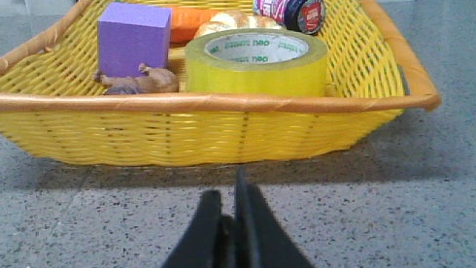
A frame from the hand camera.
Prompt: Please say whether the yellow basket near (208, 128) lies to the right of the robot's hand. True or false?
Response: False

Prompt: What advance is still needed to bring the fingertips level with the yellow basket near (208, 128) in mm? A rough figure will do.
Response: ~167 mm

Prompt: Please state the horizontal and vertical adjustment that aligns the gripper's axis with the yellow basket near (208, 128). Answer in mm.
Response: 13 mm to the left / 51 mm down

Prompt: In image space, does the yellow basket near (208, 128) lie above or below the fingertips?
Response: Above

